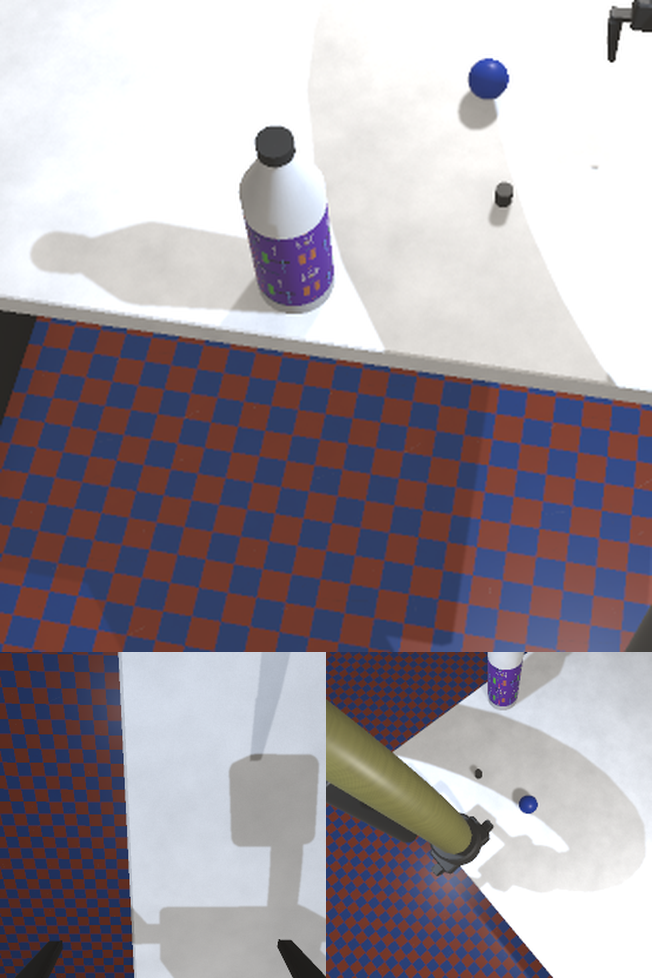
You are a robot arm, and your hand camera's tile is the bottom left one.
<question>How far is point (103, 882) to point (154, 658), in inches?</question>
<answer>about 35.2 inches</answer>
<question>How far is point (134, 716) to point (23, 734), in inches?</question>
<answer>about 30.8 inches</answer>
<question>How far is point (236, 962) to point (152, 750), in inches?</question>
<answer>about 6.6 inches</answer>
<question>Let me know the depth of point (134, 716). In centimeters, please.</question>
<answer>about 15.1 centimeters</answer>
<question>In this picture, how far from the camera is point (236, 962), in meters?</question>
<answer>about 0.201 meters</answer>
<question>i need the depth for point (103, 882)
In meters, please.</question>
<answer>about 0.952 meters</answer>
